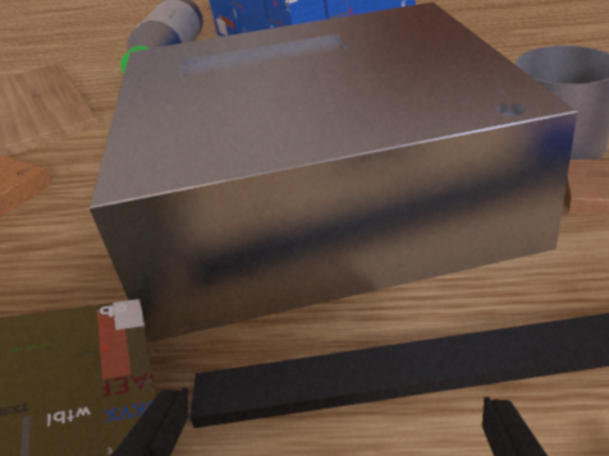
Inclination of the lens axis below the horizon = 37°
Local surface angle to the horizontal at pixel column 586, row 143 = 90°
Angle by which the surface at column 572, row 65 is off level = 90°
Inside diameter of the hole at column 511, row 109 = 1.2 cm
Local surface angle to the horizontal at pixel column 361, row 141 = 0°
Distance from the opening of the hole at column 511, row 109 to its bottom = 0.5 cm
